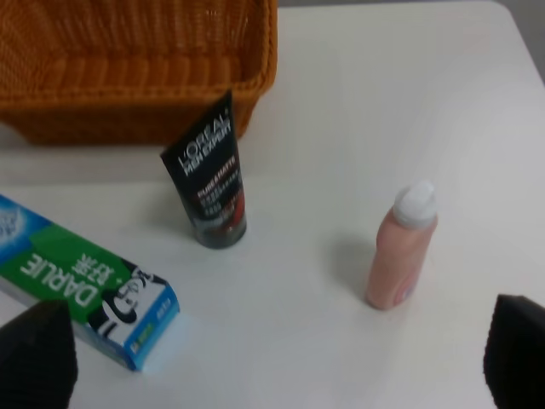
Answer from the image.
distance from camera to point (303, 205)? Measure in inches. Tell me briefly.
The distance between the lens and point (303, 205) is 19.0in.
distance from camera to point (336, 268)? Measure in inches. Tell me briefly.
The distance between the lens and point (336, 268) is 17.3in.
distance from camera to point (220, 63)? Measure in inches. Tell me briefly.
The distance between the lens and point (220, 63) is 23.1in.
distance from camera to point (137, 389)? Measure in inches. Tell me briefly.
The distance between the lens and point (137, 389) is 15.1in.
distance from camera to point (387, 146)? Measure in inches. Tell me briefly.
The distance between the lens and point (387, 146) is 20.6in.
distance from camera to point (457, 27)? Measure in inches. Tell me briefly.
The distance between the lens and point (457, 27) is 25.1in.
